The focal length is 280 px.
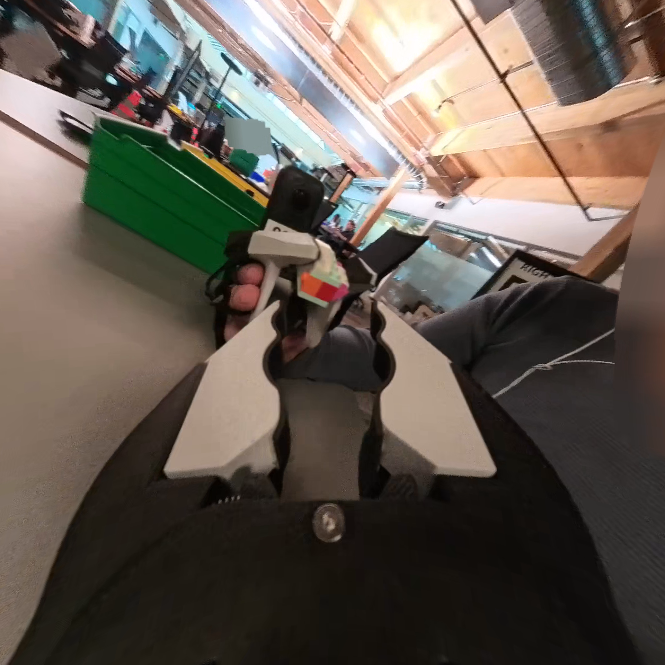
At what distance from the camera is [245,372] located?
0.089 meters

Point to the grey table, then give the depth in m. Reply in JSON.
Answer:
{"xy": [72, 324], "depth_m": 0.199}

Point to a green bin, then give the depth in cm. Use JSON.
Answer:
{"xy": [161, 201], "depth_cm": 35.1}

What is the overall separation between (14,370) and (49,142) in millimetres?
476

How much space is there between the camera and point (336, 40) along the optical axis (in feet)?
14.015

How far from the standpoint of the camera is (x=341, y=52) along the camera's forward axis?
431.5 centimetres

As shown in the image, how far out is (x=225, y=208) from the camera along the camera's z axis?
360 millimetres

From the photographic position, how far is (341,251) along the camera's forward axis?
4648 millimetres

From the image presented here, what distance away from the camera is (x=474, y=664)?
1.44 inches

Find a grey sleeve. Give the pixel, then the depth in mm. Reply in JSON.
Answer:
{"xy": [504, 324], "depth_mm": 361}

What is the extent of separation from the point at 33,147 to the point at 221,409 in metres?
0.563

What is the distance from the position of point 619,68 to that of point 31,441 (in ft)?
10.573

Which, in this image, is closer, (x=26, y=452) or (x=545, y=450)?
(x=26, y=452)

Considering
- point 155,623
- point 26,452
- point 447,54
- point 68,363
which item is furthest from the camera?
point 447,54

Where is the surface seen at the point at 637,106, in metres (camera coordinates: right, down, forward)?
(2.629, -1.946, 2.403)

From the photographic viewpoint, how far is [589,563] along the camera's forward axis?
0.049m

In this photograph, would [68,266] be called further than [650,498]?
Yes

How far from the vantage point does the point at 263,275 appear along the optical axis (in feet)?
0.573

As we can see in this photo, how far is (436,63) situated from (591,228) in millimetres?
2772

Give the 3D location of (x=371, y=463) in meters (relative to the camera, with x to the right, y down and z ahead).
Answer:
(0.037, 0.125, 0.266)
